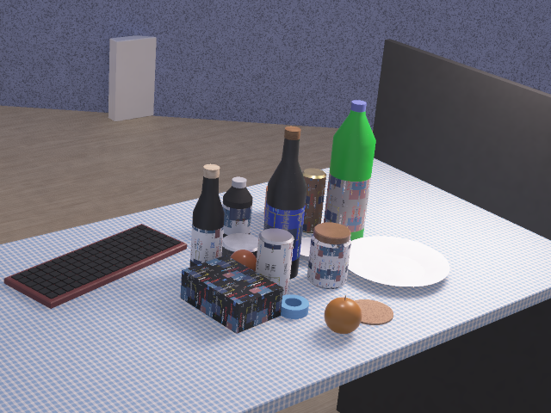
the keyboard at (94, 265) depth (from camera): 1.93 m
the can at (313, 198) camera distance: 2.15 m
d_depth(the bottle at (237, 208), the box at (231, 293)): 0.30 m
the surface at (256, 338) camera depth: 1.77 m
the surface at (533, 41) depth (from camera): 5.18 m
straight-line distance the bottle at (237, 208) to the box at (231, 293): 0.33 m
